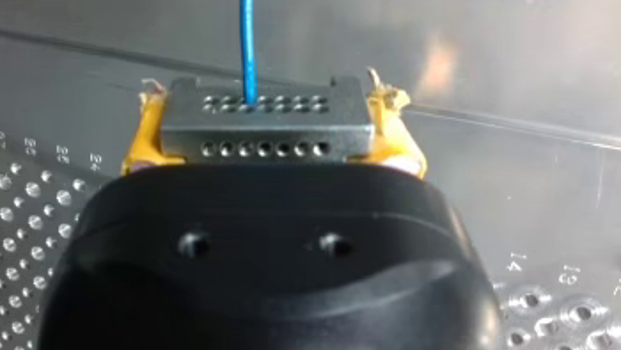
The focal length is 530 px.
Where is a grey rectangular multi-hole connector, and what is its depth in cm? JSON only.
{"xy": [306, 123], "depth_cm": 11.8}
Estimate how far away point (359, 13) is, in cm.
20.3
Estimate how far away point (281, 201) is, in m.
0.085
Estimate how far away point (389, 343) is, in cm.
6.8
